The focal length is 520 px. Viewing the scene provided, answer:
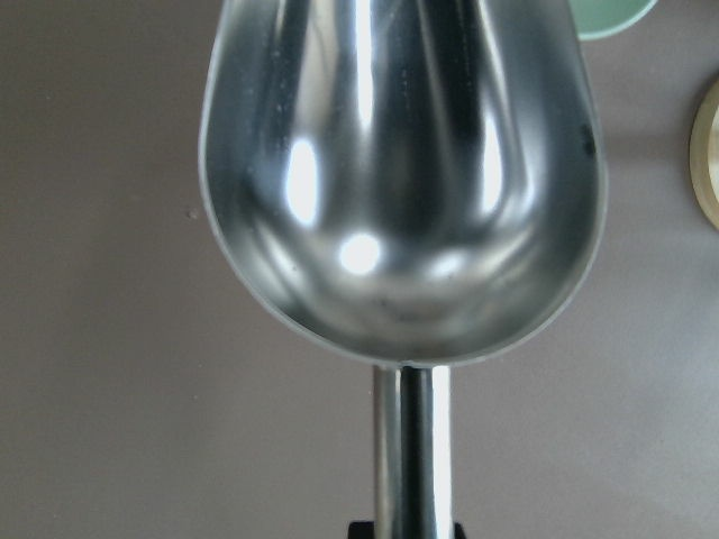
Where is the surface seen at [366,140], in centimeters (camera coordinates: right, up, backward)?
(0.2, 3.4, -13.8)

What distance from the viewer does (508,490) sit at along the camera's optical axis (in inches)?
15.67

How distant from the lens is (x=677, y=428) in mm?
427

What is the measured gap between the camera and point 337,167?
0.14m

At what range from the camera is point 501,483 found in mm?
396

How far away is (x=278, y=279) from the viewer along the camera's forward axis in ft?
0.44

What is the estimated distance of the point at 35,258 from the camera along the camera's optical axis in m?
0.30

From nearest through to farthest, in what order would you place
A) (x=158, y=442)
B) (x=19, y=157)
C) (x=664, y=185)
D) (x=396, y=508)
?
1. (x=396, y=508)
2. (x=19, y=157)
3. (x=158, y=442)
4. (x=664, y=185)

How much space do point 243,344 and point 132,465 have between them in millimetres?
104

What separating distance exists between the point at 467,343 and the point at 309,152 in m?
0.07

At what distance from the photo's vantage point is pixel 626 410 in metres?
0.41

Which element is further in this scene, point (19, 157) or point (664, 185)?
point (664, 185)

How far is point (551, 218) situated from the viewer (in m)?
0.15

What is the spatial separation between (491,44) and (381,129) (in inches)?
1.67

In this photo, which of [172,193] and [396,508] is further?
[172,193]

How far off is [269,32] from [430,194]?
6.7cm

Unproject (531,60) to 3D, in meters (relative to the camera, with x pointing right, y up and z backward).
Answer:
(0.056, 0.069, -0.171)

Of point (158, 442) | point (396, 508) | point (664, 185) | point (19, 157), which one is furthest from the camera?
point (664, 185)

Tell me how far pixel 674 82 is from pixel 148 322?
40.7 cm

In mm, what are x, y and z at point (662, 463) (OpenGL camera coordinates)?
(249, -162, -428)

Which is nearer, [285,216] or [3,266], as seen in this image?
[285,216]

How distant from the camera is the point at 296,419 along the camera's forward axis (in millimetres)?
353

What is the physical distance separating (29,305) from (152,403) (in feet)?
0.30
